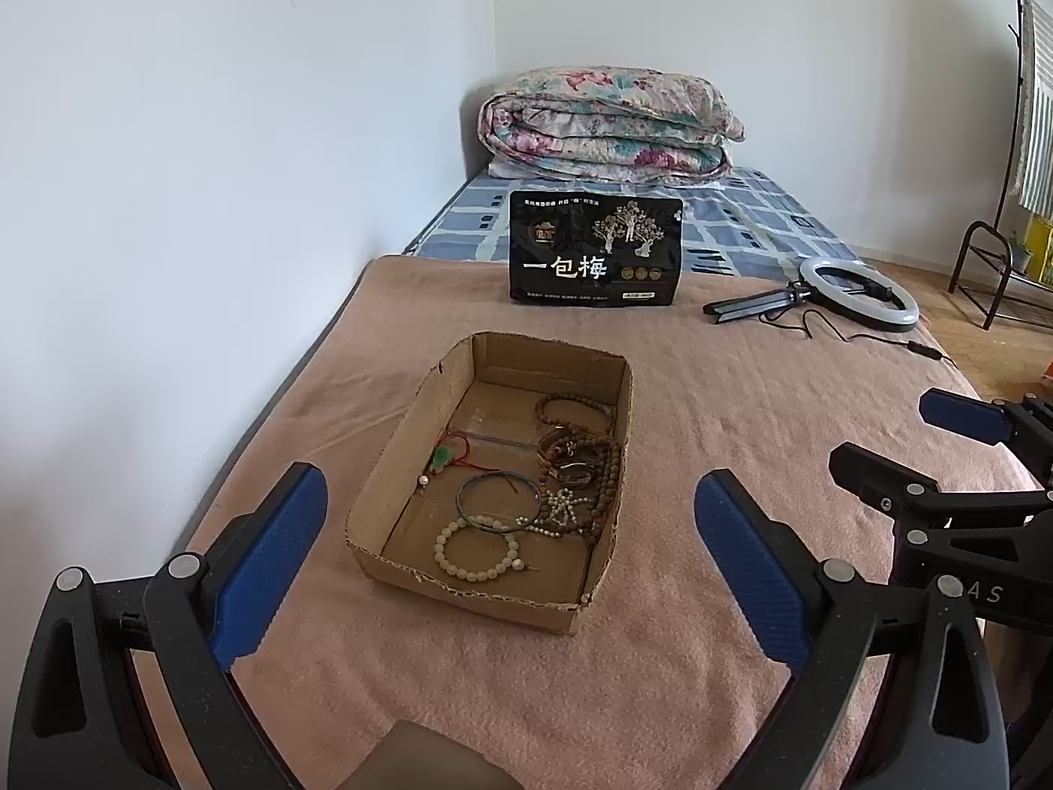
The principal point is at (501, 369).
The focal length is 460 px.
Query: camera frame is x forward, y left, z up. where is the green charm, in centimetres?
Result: (39.5, 5.2, -10.3)
